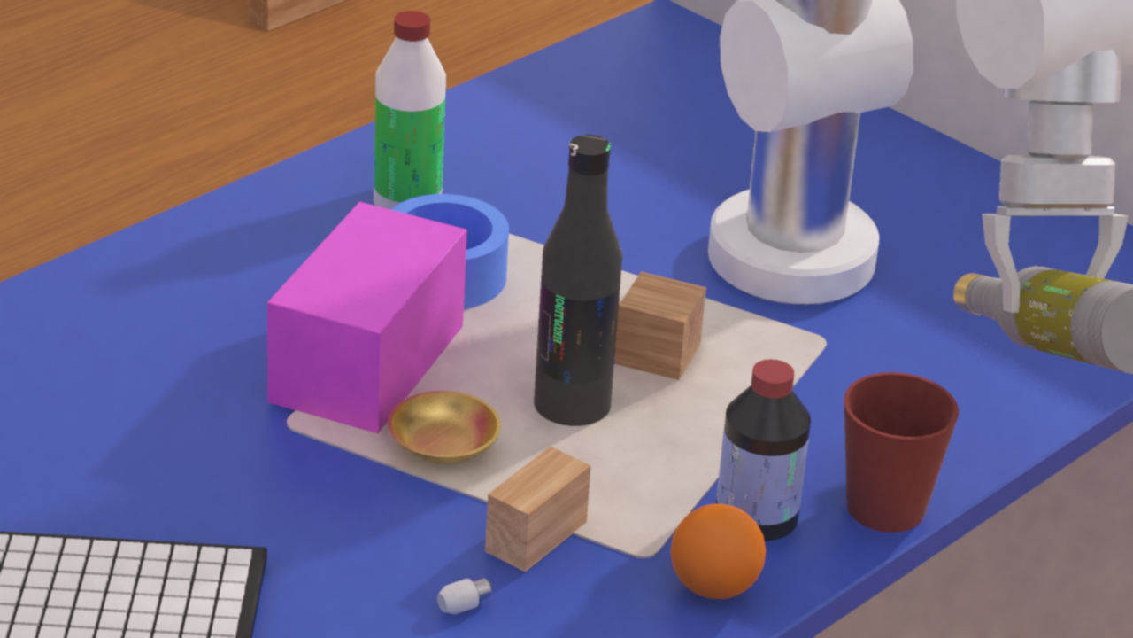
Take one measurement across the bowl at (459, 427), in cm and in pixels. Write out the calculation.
Actual size ~ 8.4 cm
Endpoints: (389, 427), (500, 427)
Size in the image = 500 - 389 = 111 px
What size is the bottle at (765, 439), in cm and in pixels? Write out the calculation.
Actual size ~ 12.2 cm
Endpoints: (755, 522), (775, 359)
Size in the image = sqrt((775 - 755)**2 + (522 - 359)**2) = 164 px
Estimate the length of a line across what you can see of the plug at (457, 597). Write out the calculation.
Actual size ~ 3.9 cm
Endpoints: (438, 604), (490, 586)
Size in the image = sqrt((490 - 438)**2 + (604 - 586)**2) = 55 px
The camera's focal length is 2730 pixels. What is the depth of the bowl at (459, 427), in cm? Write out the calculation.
Distance = focal length * actual size / size in the image = 2730 * 8.4 / 111 = 206.6 cm
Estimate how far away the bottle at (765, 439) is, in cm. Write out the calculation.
Distance = focal length * actual size / size in the image = 2730 * 12.2 / 164 = 203.1 cm
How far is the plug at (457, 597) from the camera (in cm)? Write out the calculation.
Distance = focal length * actual size / size in the image = 2730 * 3.9 / 55 = 193.6 cm
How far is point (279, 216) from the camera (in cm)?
231.9
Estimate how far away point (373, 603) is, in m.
1.903
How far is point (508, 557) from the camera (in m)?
1.942
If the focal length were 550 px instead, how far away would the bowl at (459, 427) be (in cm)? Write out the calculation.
Distance = focal length * actual size / size in the image = 550 * 8.4 / 111 = 41.6 cm
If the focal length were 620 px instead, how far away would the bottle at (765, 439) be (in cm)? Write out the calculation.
Distance = focal length * actual size / size in the image = 620 * 12.2 / 164 = 46.1 cm
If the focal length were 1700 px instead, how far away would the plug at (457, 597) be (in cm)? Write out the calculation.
Distance = focal length * actual size / size in the image = 1700 * 3.9 / 55 = 120.5 cm
